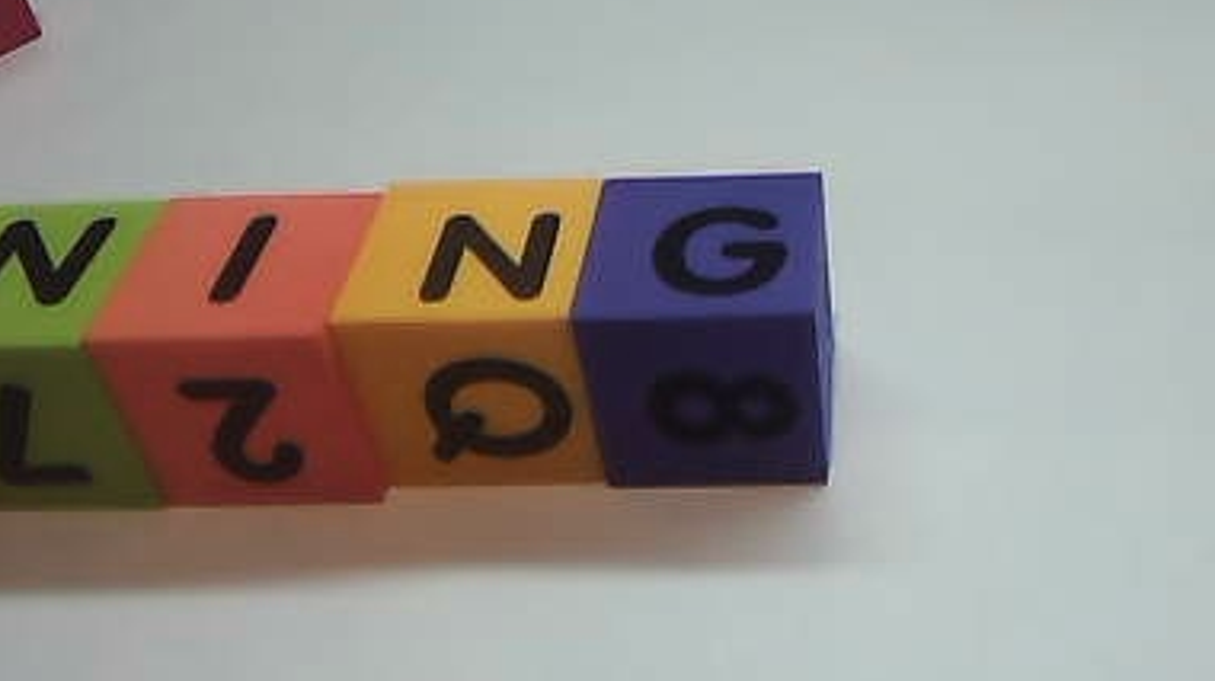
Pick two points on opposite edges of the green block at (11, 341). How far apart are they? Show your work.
Real size ≈ 7.2 cm
Edges: (11, 206), (11, 506)
Apparent size = 506 - 206 = 300 px
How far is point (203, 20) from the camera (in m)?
0.534
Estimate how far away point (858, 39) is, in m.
0.491
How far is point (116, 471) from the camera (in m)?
0.337
